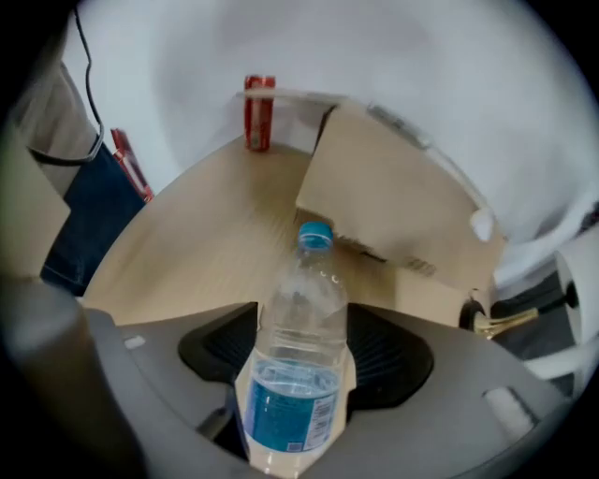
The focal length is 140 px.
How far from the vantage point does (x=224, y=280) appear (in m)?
0.236

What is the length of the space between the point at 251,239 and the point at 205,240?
0.339ft

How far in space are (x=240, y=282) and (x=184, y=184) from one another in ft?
1.271

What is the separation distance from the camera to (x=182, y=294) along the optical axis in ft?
0.667

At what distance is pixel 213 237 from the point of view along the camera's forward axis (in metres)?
0.283

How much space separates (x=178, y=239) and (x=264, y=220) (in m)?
0.208

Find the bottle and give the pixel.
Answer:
(298, 347)

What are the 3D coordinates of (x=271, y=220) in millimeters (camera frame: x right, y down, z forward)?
(-70, -42, 333)

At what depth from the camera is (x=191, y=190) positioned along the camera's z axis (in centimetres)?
35.4

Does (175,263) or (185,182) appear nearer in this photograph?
(175,263)

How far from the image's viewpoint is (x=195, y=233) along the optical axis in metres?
0.279

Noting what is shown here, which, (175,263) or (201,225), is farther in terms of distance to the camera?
(201,225)

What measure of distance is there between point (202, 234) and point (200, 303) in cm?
15.3

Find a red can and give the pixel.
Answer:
(259, 113)

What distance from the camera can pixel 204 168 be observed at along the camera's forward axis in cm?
42.4

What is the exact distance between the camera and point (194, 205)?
323 millimetres

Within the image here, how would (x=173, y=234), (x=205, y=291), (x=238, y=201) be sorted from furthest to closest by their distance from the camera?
(x=238, y=201), (x=173, y=234), (x=205, y=291)

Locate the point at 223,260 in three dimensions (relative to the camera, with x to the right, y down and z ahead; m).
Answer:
(-0.154, 0.045, 0.257)

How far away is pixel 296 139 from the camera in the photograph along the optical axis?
23.35 inches
